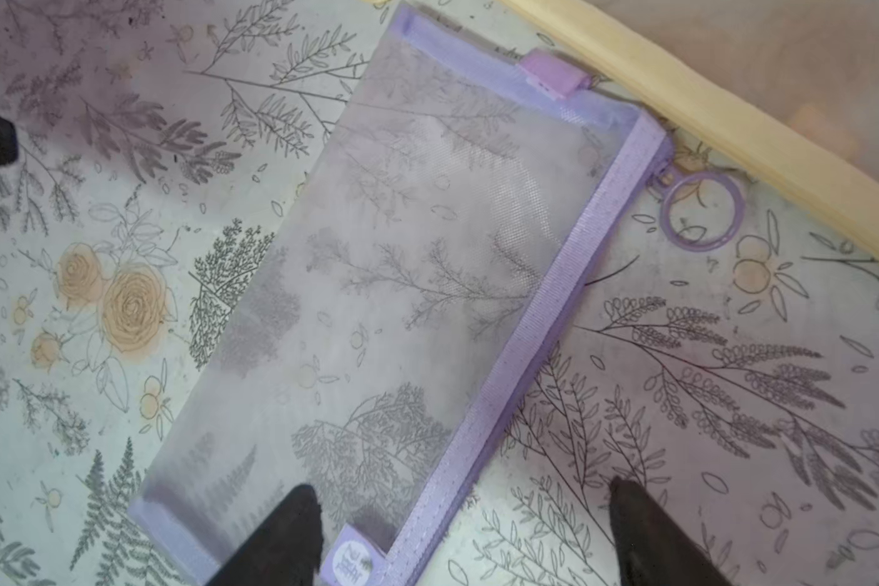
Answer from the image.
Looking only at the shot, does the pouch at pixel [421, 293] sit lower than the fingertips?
No.
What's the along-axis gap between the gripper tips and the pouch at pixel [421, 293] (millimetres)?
Still 82 millimetres.
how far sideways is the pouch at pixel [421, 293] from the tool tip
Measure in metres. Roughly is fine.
Just about 0.02 metres left.
